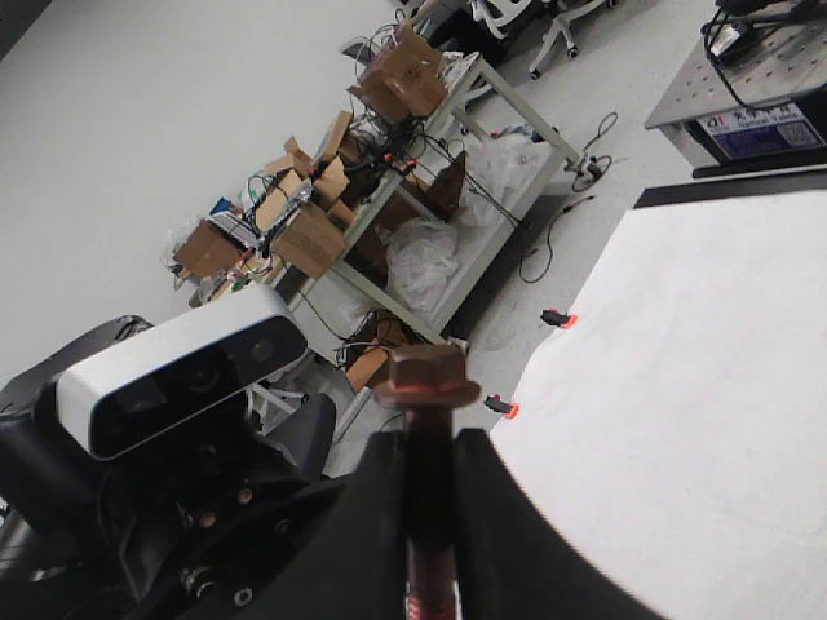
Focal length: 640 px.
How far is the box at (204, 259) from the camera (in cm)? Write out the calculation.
Real size ~ 24.9 cm
Edges: (193, 273), (224, 235)
Size in pixels = sqrt((224 - 193)**2 + (273 - 235)**2) = 49 px
Distance from the camera = focal length * real size / size in pixels = 640 * 24.9 / 49 = 325.2 cm
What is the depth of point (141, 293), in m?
3.637
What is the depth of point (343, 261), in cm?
241.5
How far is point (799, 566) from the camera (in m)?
0.371
